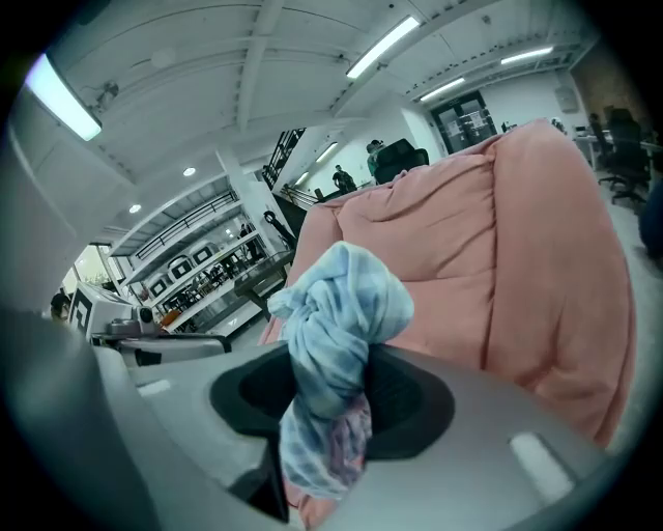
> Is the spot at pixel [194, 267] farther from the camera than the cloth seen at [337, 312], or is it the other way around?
The spot at pixel [194, 267]
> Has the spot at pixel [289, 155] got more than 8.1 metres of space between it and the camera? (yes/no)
No
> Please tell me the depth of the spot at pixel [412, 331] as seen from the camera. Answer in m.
About 0.30 metres
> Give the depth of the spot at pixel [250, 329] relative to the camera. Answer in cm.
About 192 centimetres
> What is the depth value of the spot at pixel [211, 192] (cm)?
About 174 centimetres
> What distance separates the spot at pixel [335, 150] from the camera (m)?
About 4.30 metres
